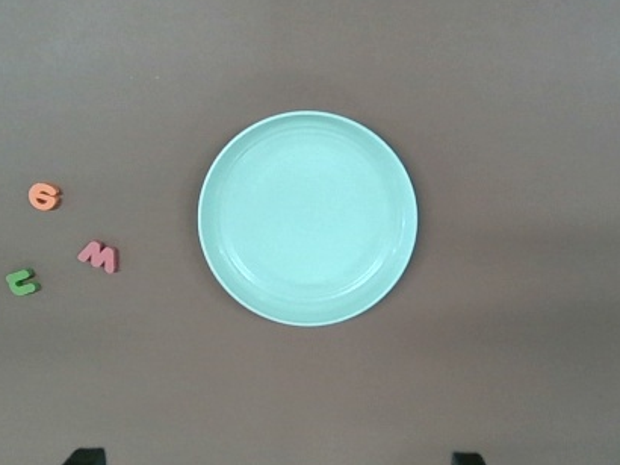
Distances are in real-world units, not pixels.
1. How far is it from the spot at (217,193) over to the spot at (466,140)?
23.3 cm
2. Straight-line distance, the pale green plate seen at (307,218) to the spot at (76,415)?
32.4 cm
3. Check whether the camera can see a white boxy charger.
No
